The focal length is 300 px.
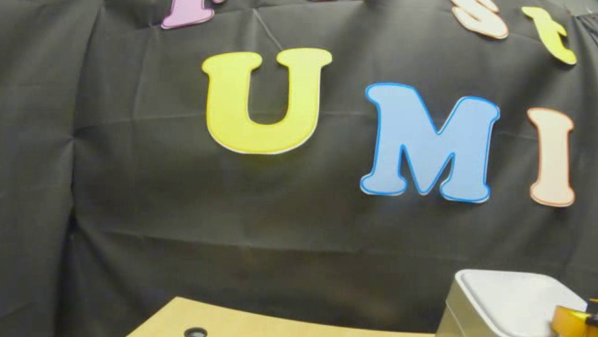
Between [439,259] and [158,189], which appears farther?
[158,189]

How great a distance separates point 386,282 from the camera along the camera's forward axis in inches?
27.99

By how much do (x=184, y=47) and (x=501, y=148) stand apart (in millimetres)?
1014

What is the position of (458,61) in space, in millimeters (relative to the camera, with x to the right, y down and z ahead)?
(485, -398, 756)

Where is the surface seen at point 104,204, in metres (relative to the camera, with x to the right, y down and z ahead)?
(-0.641, 0.105, 0.814)

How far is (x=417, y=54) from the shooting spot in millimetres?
773

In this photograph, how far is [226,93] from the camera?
0.80 metres

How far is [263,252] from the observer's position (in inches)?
29.86

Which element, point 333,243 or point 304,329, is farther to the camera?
point 333,243

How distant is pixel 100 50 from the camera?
2.767ft

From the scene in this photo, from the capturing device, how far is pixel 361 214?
0.74 meters

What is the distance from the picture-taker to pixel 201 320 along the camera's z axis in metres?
0.61

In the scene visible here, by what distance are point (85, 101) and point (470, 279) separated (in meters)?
1.24

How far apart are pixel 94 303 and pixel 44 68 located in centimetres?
99.0

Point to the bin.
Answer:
(501, 327)

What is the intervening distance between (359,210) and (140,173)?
650mm

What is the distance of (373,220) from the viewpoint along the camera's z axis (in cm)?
73.5

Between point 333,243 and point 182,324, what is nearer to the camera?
point 182,324
